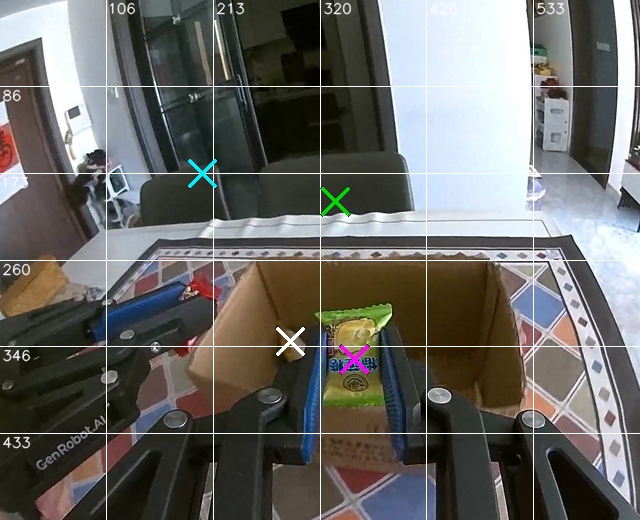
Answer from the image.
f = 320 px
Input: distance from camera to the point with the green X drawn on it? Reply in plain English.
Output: I'd say 27.8 inches.
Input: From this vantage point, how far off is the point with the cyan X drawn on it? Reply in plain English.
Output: About 35.6 inches.
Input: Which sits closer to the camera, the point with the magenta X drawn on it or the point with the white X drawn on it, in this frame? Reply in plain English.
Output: The point with the magenta X drawn on it, it seems.
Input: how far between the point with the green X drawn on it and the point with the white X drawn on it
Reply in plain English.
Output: Close to 17.2 inches.
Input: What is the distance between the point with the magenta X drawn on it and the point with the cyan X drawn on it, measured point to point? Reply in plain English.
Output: 36.7 inches or so.
